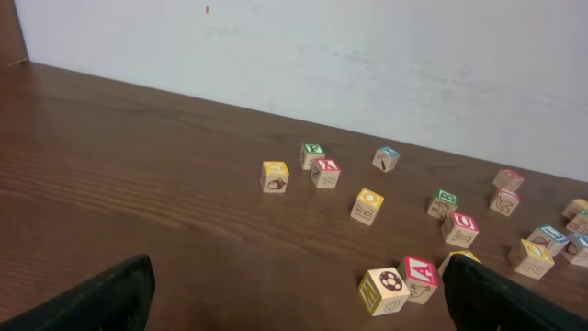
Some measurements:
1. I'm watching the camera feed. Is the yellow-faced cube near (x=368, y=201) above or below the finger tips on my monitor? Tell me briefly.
The yellow-faced cube near (x=368, y=201) appears above the finger tips in the picture.
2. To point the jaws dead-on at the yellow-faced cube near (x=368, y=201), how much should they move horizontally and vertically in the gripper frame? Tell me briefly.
You'd move 90 millimetres to the right and 130 millimetres down.
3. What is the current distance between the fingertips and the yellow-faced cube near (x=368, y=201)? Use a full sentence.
The Euclidean distance from the gripper fingertips to the yellow-faced cube near (x=368, y=201) is 288 millimetres.
